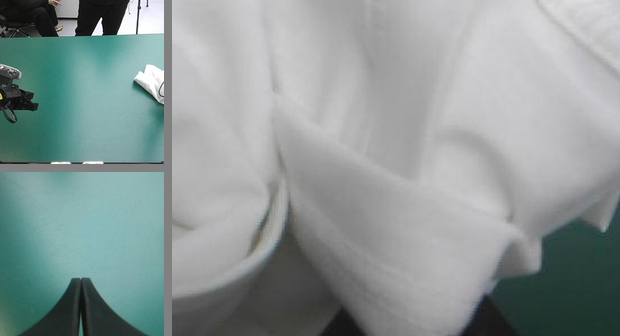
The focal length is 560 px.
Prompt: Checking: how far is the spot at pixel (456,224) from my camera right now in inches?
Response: 3.6

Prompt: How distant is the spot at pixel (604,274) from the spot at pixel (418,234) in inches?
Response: 5.7

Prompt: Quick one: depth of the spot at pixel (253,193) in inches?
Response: 4.0

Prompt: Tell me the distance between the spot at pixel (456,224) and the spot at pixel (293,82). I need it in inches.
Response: 1.7

